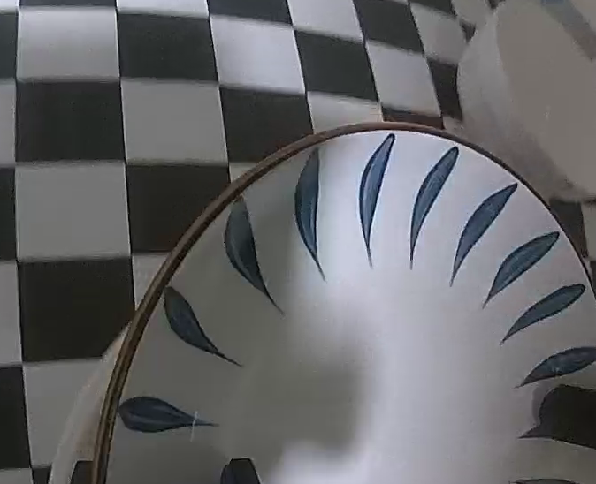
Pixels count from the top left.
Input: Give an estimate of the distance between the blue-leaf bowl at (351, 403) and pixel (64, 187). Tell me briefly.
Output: About 0.133 meters apart.
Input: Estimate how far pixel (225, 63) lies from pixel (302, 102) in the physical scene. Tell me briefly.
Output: Somewhere around 0.041 meters.
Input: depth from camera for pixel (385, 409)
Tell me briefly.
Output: 0.153 meters from the camera.
